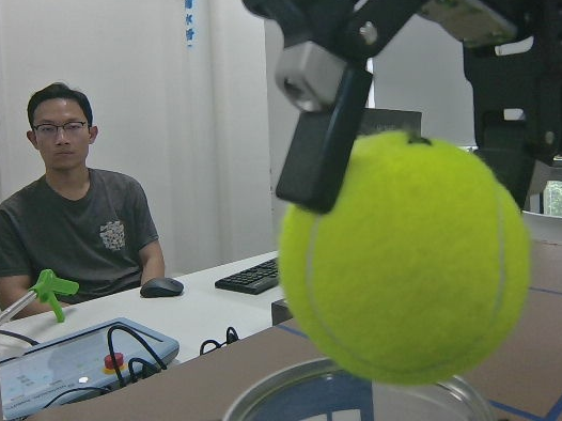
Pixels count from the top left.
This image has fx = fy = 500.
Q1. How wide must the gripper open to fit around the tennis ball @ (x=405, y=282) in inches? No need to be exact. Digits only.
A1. 3

